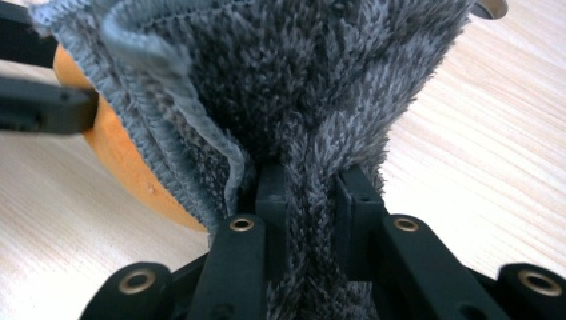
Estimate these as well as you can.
the grey cloth at [307, 200]/pixel [403, 178] farther from lens = pixel [403, 178]
pixel [146, 40] distance from viewpoint (millimeters) = 63
further back: pixel [152, 246] or pixel [148, 162] = pixel [152, 246]
